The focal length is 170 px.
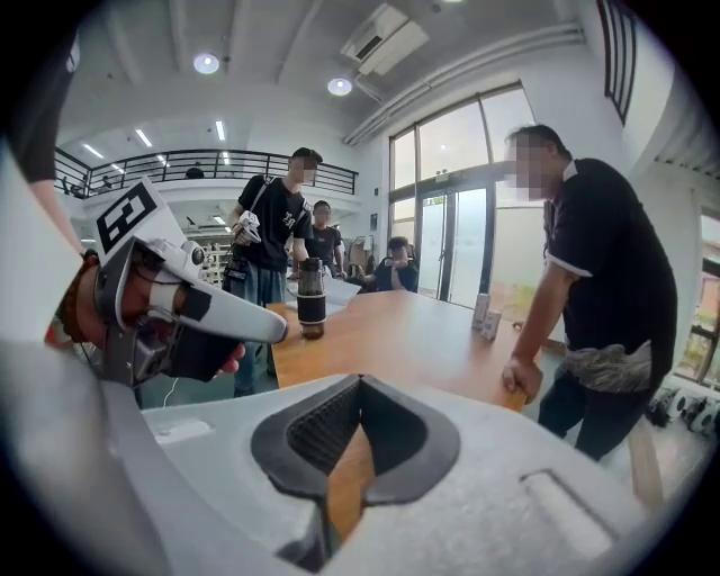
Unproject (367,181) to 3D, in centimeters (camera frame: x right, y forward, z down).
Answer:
(15.7, 403.2, -278.2)

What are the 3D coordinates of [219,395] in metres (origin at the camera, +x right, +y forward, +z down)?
(-1.159, 1.015, 0.884)

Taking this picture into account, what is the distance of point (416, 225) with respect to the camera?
11.007 ft

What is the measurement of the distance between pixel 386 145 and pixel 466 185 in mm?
2369

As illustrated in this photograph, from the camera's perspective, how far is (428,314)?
30.42 inches

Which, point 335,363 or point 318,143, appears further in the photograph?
point 318,143

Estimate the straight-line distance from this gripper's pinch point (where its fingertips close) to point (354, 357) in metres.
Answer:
0.346

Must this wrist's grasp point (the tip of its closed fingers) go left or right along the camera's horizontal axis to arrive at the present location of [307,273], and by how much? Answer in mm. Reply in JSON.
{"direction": "left", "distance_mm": 149}

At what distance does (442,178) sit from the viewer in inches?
107.60

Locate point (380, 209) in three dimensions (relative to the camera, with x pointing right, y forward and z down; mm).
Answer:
(461, 3807, -1850)

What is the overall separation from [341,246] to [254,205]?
1297mm

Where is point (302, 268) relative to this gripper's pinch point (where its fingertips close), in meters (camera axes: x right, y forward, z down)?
(-0.167, 0.377, -0.111)

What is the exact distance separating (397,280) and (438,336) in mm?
1211

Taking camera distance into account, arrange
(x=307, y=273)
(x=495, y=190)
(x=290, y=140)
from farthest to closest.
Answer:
(x=290, y=140), (x=495, y=190), (x=307, y=273)

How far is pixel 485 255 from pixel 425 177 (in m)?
2.032

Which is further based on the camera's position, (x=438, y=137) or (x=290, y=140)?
(x=290, y=140)

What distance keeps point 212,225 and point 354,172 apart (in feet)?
13.554

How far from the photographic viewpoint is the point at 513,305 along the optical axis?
2.155 metres

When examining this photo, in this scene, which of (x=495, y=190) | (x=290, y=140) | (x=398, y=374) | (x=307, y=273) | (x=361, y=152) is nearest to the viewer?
(x=398, y=374)

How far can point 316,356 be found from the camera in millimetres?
424

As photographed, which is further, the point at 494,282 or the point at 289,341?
the point at 494,282

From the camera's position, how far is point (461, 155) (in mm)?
2399

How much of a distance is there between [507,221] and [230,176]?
5481 mm

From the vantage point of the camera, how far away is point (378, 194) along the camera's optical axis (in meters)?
3.800

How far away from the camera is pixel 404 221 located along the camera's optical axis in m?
3.689

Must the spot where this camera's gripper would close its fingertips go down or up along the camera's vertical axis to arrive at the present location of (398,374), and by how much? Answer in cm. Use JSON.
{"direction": "down", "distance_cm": 14.6}

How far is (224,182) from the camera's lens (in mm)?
2773
